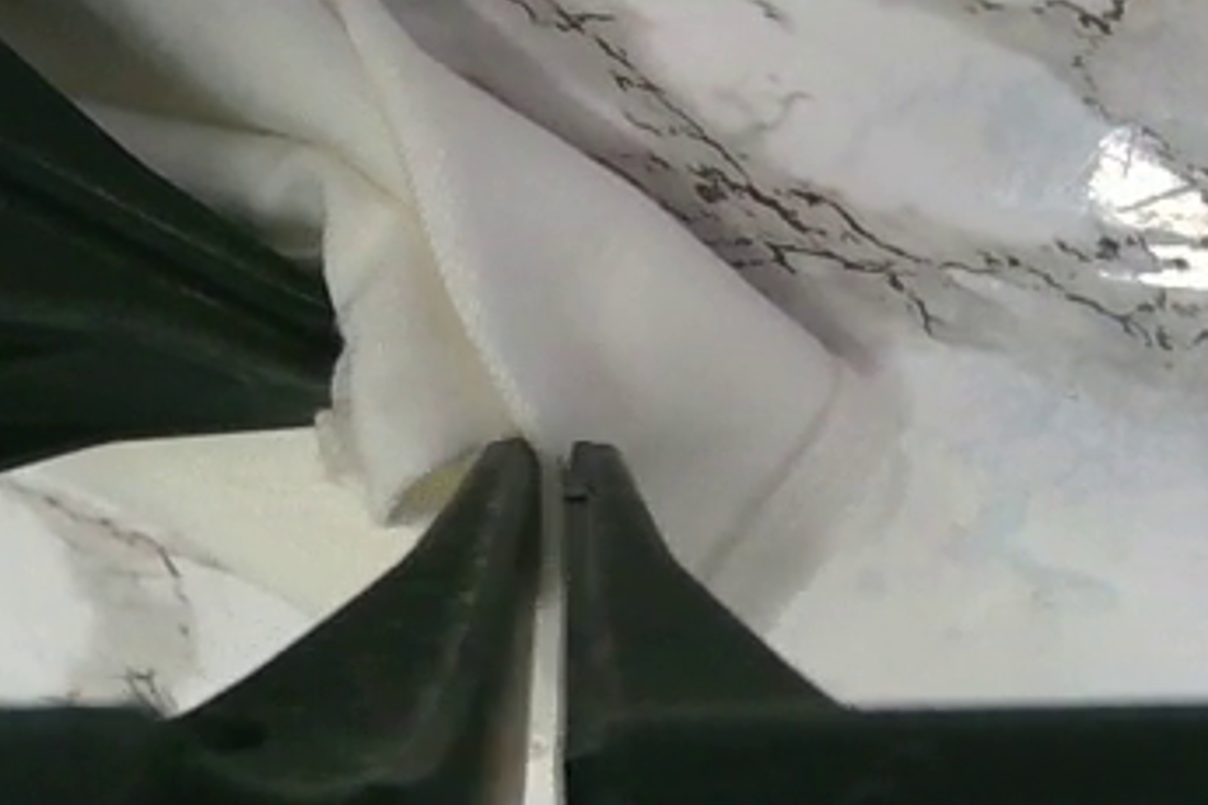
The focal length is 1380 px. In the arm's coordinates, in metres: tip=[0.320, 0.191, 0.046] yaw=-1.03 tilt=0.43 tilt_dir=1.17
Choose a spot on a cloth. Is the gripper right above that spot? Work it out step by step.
Cloth: pixel (516, 295)
Spot straight below the gripper: (624, 329)
Offset right in the image ≈ -0.005 m
Offset up in the image ≈ 0.019 m
Image right, in the arm's axes = (cos(yaw), sin(yaw)) = (cos(-1.03), sin(-1.03)) = (0.515, -0.857)
Image up, in the arm's axes = (-sin(yaw), cos(yaw)) = (0.857, 0.515)
Move = offset right × image right + offset up × image up = -0.005 × (0.515, -0.857) + 0.019 × (0.857, 0.515) = (0.014, 0.014) m
Goal = tip + move = (0.320, 0.191) + (0.014, 0.014) = (0.334, 0.205) m
Length of the move = √(0.014² + 0.014²) = 0.01980 m
Lined up (within 0.02 m)? 0.01980 < 0.02, so yes
